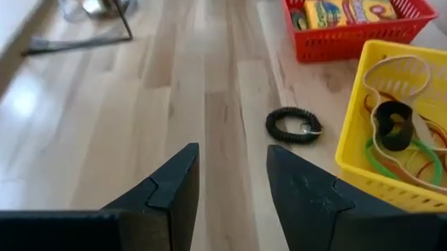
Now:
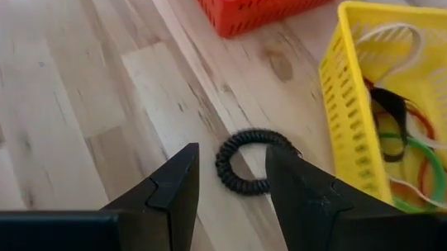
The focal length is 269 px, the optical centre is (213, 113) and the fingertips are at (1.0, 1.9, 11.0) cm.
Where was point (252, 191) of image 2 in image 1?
[285, 139]
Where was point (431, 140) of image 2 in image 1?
[438, 147]
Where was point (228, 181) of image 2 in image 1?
[271, 130]
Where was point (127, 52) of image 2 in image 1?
[241, 61]
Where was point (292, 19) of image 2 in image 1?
[355, 60]
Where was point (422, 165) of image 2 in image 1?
[427, 164]
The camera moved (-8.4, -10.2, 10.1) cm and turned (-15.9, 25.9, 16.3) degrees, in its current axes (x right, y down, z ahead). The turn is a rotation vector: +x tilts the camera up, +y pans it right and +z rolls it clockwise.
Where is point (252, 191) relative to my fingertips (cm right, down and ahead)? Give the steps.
Match in image 1: (285, 139)
Lens distortion: small
Corrected for the turn = (285, 139) rotated by (15.9, -25.9, -16.3) degrees = (156, 60)
Parallax in y = 60 − 191 = -131 px
Pixels from centre = 60 − 113 = -53 px
Depth = (focal length × move down − pixels from centre × move ahead) / parallax = (269 × (-10.2) − (-53) × 10.1) / (-131) = (-2743.8 − (-535.3)) / (-131) = -2208.5 / (-131) = 16.9 cm
Right of the camera = (x − centre x) × depth / focal length = (252 − 213) × 16.9 / 269 = 2.5 cm
Down from the camera = (y − centre y) × depth / focal length = (191 − 113) × 16.9 / 269 = 4.9 cm
Offset = (right, down, depth) − fingertips = (2.5, 4.9, 16.9) − (1.0, 1.9, 11.0) = (1.5, 3.0, 5.9) cm
Is that point where the fingertips would close? no
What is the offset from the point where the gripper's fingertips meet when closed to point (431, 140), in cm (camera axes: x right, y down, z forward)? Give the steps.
Match in image 1: (438, 147)
Lens distortion: small
Corrected for the turn = (438, 147) rotated by (15.9, -25.9, -16.3) degrees = (275, 35)
Parallax in x = 275 − 431 = -156 px
Pixels from centre = 275 − 213 = 62 px
Depth = (focal length × move right − pixels from centre × move ahead) / parallax = (269 × (-8.4) − 62 × 10.1) / (-156) = (-2259.6 − 626.2) / (-156) = -2885.8 / (-156) = 18.5 cm
Right of the camera ≈ 15.3 cm
Down from the camera ≈ 1.9 cm
Offset = (right, down, depth) − fingertips = (15.3, 1.9, 18.5) − (1.0, 1.9, 11.0) = (14.3, 0.0, 7.5) cm
Is that point where the fingertips would close? no
